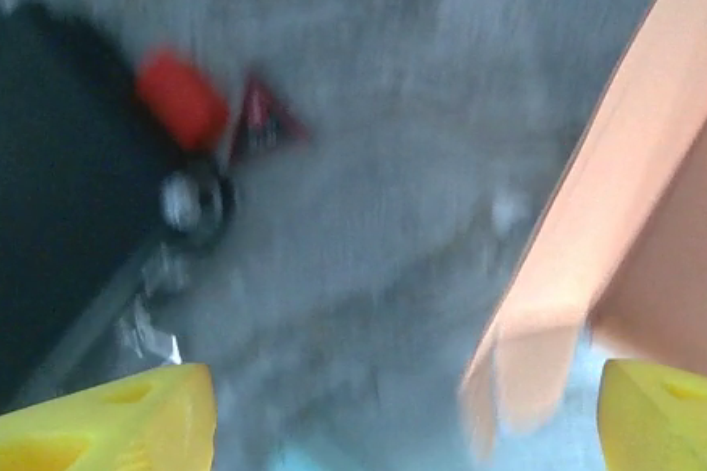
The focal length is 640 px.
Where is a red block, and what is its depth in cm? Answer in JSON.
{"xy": [179, 94], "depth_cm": 39.4}
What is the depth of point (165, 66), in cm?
39.9
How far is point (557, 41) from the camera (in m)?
0.34
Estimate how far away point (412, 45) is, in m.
0.37
